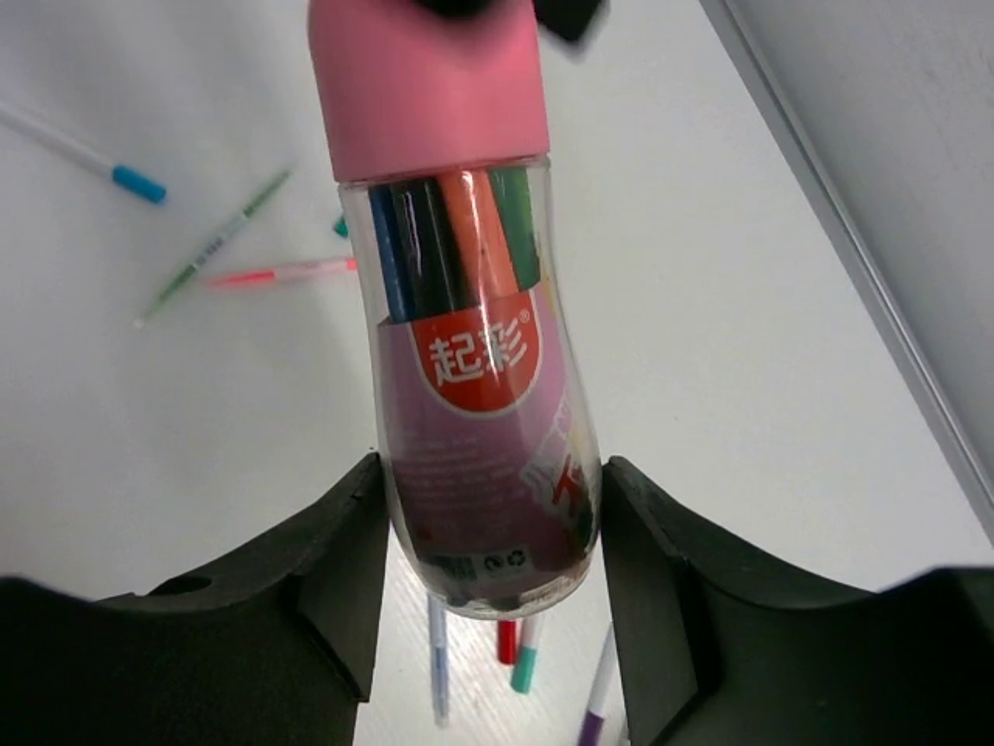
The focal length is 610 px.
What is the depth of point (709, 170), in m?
0.527
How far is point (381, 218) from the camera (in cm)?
11.5
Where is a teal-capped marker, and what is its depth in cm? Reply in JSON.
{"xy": [522, 672], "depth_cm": 41.9}
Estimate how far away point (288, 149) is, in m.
0.427
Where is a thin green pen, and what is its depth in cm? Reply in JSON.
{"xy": [236, 224], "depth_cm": 41.0}
